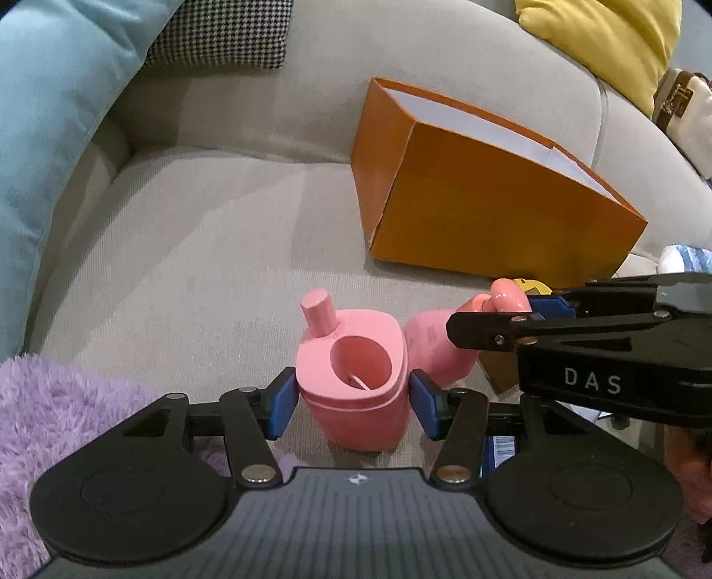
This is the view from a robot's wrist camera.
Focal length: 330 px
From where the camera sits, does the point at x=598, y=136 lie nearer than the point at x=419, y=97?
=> nope
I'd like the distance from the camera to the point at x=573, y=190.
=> 9.0 in
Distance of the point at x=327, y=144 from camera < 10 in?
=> nope
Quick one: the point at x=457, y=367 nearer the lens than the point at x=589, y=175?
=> yep
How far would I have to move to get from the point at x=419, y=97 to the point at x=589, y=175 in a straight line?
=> 9.7 in
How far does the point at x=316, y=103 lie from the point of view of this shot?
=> 14.3 in
